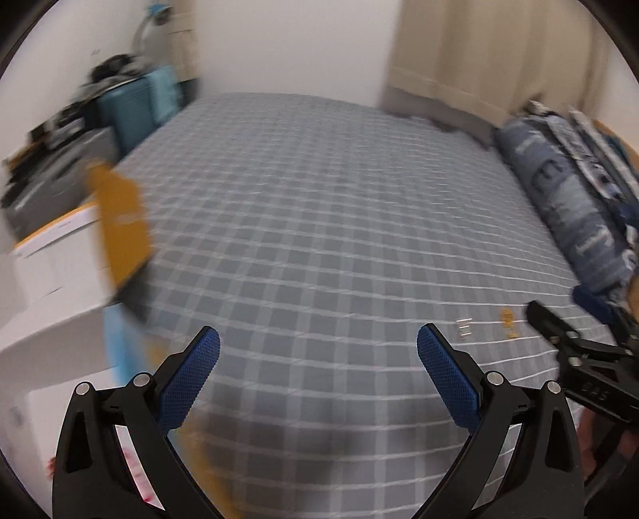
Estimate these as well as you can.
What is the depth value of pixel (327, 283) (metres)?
0.353 metres
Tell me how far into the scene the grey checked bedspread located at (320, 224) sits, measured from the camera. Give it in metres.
0.444 metres
